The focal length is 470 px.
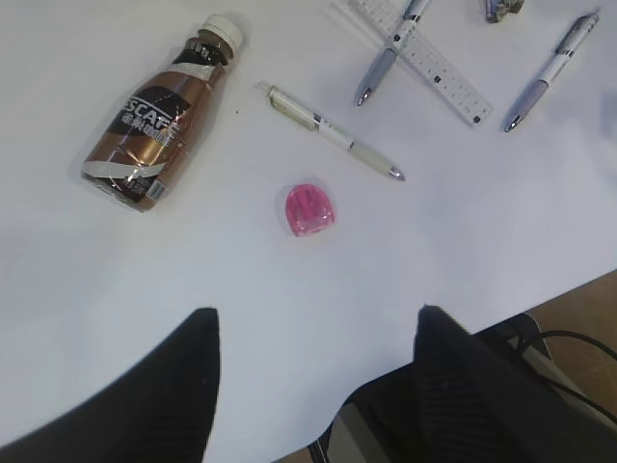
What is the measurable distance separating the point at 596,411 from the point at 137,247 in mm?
646

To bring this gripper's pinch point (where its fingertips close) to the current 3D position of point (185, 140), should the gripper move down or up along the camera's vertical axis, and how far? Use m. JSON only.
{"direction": "up", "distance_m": 0.089}

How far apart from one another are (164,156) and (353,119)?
16.4cm

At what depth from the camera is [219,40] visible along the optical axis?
37.7cm

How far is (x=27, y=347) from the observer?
0.377m

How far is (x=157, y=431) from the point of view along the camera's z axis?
76 millimetres

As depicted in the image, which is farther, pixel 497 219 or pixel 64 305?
pixel 497 219

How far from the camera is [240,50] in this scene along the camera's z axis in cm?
41.5

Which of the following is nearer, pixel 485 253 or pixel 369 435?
pixel 485 253

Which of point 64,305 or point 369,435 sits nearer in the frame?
point 64,305

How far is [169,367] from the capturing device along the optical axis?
0.088m

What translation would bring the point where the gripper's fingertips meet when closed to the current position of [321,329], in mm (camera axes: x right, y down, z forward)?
(8, 63, 273)

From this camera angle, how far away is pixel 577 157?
424mm

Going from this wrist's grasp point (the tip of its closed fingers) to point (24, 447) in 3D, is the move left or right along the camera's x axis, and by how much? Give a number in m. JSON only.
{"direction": "left", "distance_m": 0.041}

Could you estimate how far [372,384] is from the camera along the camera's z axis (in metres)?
0.396

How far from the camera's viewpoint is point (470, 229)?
41.0cm

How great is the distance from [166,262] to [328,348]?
0.151m

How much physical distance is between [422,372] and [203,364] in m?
0.050

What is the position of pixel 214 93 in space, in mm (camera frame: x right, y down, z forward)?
(-78, -100, 390)

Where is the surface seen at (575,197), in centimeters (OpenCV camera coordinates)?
(23.3, -1.6, 42.0)

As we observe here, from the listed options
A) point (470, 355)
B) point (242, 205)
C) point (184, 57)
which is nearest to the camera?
point (470, 355)

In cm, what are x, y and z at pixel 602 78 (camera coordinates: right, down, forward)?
(26.5, -12.4, 43.3)

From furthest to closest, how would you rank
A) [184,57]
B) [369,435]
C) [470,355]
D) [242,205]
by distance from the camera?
1. [369,435]
2. [242,205]
3. [184,57]
4. [470,355]

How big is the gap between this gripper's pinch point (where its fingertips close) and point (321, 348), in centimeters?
28.2

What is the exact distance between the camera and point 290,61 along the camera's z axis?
16.38 inches

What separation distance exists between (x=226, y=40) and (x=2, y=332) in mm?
290

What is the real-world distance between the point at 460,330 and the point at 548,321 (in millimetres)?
1386
